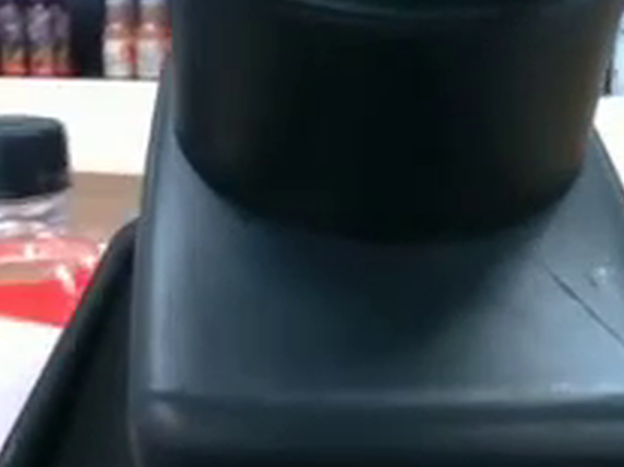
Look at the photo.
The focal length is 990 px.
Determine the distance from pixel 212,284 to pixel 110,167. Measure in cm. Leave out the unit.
34.5
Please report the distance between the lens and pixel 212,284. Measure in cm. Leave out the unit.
6.6
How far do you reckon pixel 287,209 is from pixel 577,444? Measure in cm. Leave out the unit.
2.5
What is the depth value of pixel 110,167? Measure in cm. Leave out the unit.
40.2
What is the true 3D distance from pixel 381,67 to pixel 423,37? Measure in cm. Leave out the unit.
0.3
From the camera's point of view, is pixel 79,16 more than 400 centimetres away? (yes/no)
No
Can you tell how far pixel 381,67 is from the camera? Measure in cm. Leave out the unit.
6.2
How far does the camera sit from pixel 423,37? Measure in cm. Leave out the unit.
6.1
